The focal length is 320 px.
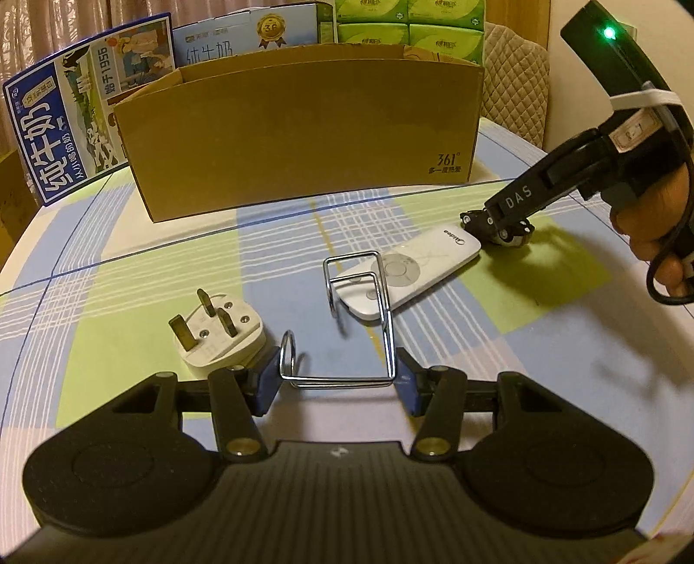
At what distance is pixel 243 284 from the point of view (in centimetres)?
22.0

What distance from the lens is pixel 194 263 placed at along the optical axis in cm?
23.9

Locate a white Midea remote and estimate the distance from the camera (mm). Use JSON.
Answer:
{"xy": [410, 271], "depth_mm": 201}

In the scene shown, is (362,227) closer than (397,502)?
No

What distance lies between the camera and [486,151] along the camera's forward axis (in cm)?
38.2

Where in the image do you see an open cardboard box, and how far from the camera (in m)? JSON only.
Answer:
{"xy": [304, 130], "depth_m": 0.250}

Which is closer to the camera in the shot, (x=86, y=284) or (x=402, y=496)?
(x=402, y=496)

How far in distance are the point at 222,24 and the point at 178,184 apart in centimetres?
32.4

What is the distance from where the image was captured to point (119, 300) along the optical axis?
0.210 m

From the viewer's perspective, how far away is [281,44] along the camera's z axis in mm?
385

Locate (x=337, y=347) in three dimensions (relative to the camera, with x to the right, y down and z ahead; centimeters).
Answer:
(-0.1, 4.1, 17.9)

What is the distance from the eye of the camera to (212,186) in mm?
270

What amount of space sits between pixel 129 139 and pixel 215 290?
0.159 m

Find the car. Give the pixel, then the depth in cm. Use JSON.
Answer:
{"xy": [499, 226], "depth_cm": 17.2}

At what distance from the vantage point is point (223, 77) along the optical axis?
203 mm

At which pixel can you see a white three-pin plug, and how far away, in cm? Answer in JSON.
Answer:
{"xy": [219, 332], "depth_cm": 16.2}

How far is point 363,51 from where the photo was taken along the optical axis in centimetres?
36.9

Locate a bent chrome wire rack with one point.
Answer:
(386, 320)

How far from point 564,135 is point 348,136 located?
858 mm

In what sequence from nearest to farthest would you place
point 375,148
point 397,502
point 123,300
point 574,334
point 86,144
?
point 397,502, point 574,334, point 123,300, point 375,148, point 86,144

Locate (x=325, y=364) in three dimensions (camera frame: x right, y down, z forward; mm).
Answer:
(-7, 49, 171)

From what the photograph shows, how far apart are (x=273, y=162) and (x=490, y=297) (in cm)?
20.5
